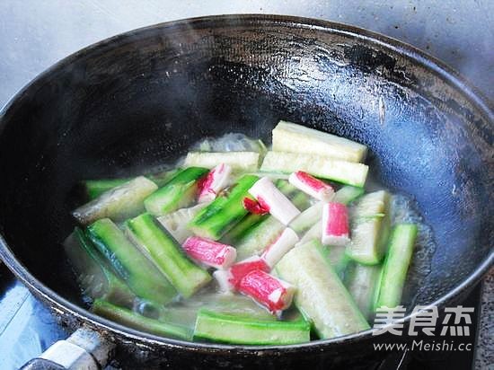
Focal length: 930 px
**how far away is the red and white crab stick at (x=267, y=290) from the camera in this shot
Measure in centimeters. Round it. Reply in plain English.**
Measured from the camera, the red and white crab stick at (x=267, y=290) is 47 cm away.

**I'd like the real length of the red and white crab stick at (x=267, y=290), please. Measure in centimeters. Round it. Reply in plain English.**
At full length, the red and white crab stick at (x=267, y=290) measures close to 3 cm.

